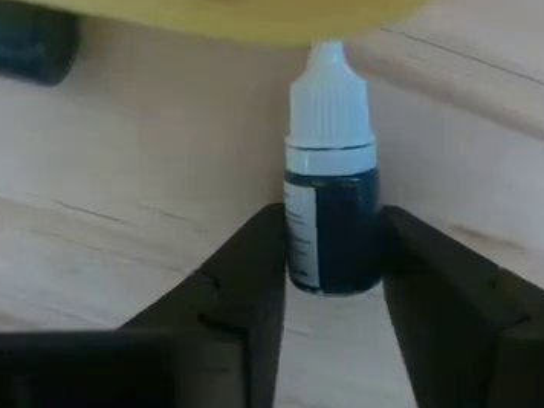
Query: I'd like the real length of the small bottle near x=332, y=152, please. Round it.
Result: The longest measurement of the small bottle near x=332, y=152 is around 5 cm.
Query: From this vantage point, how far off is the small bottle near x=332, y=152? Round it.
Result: The camera sees the small bottle near x=332, y=152 at a depth of 9 cm.
